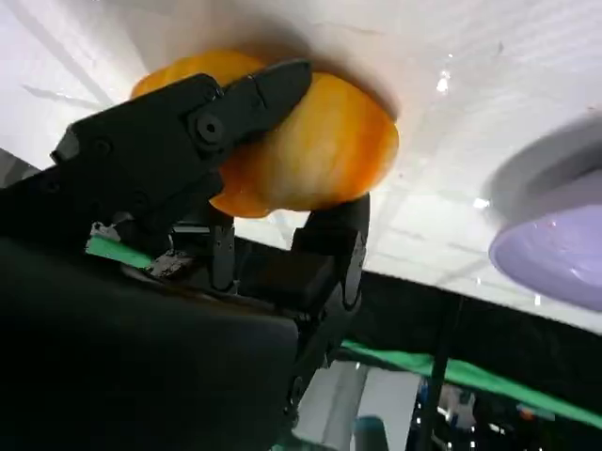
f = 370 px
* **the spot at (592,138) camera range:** 12.2 cm.
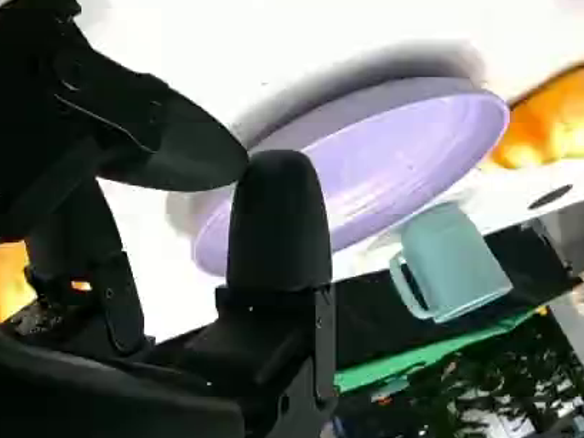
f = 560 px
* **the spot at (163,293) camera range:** 42.4 cm.
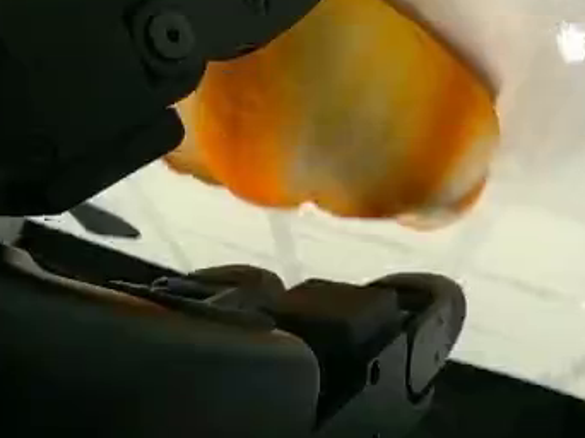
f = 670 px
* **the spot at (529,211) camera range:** 22.5 cm.
